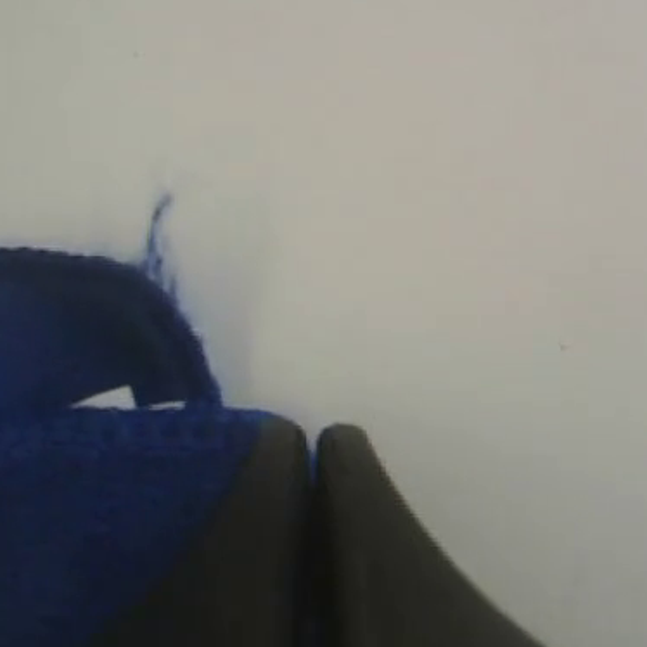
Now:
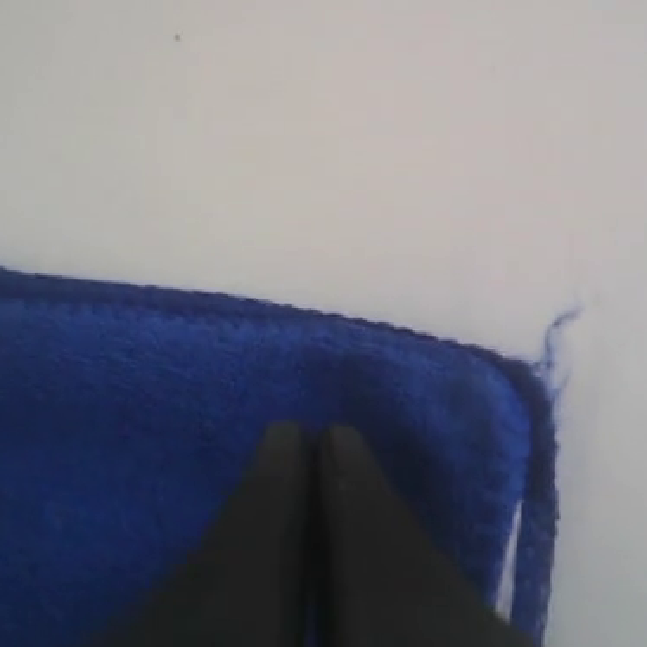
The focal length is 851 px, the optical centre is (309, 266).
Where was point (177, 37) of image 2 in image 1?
out of view
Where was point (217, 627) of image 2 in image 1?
on the gripper
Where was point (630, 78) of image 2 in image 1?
out of view
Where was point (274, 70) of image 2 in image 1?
out of view
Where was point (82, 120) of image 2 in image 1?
out of view
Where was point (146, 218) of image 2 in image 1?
out of view
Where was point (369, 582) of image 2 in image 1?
on the gripper
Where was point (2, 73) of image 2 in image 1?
out of view
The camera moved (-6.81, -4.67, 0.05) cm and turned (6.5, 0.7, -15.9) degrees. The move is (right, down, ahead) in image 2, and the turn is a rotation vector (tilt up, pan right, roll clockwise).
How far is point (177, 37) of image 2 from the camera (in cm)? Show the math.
Same point in image 1: out of view, so can't triangulate
Estimated depth ≈ 19.0 cm
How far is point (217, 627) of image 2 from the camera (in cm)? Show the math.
Same point in image 1: it moves with the camera, so can't triangulate
Estimated depth ≈ 7.0 cm
